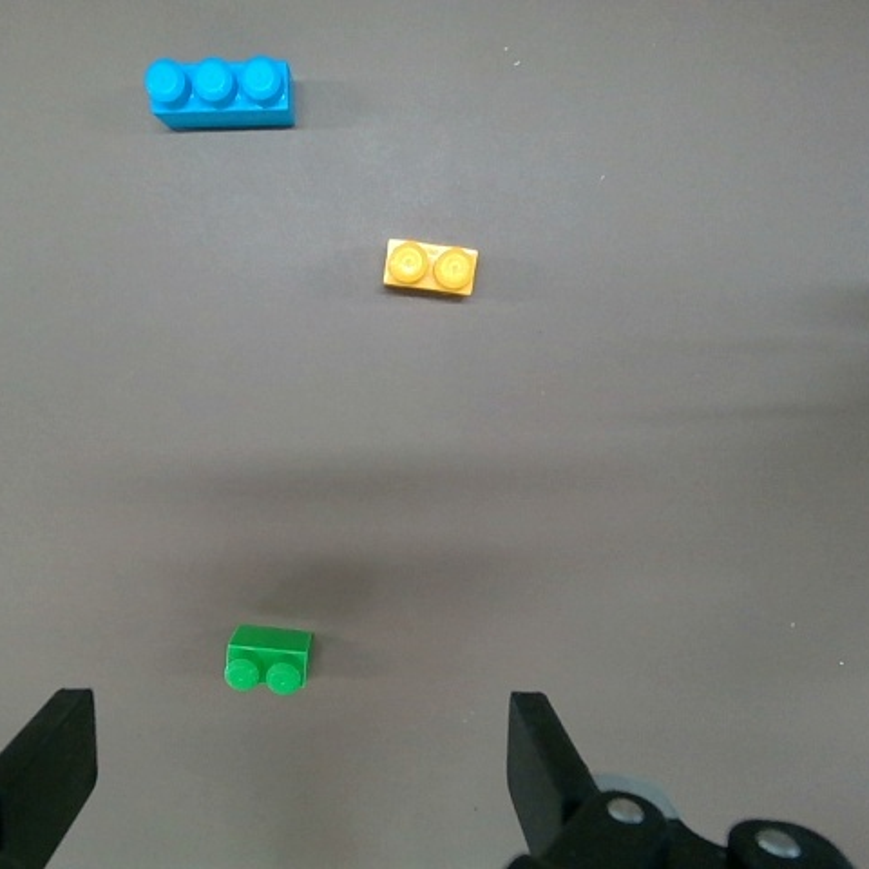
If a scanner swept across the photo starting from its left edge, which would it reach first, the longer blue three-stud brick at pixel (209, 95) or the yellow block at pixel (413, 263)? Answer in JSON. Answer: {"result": "the longer blue three-stud brick"}
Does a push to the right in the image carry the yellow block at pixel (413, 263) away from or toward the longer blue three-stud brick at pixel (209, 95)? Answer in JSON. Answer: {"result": "away from"}
